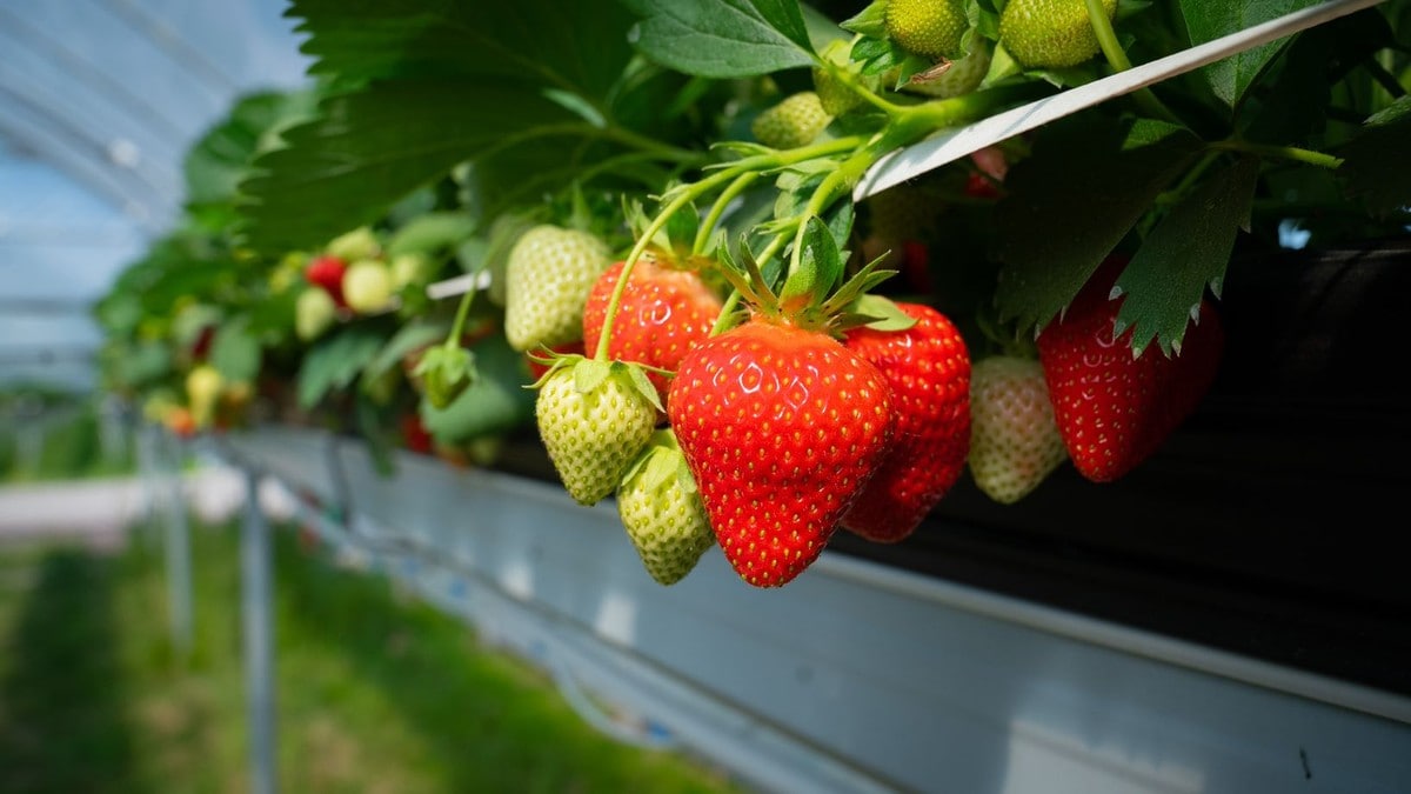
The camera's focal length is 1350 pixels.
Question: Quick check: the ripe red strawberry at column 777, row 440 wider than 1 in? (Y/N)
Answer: Y.

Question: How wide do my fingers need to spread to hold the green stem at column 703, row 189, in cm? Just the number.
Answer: 0.2

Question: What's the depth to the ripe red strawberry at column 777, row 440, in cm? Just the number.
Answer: 23.0

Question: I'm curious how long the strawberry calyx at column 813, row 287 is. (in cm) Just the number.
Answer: 3.1

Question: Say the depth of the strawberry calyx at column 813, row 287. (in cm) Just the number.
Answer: 23.2

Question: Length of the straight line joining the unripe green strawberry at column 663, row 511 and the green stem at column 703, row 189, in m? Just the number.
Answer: 0.060

